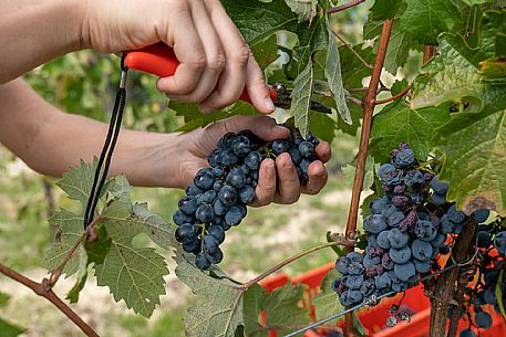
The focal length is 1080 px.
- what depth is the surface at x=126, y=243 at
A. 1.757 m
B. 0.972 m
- B
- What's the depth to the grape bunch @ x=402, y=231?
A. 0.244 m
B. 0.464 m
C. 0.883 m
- C
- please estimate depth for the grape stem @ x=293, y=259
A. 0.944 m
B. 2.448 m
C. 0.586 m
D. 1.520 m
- A
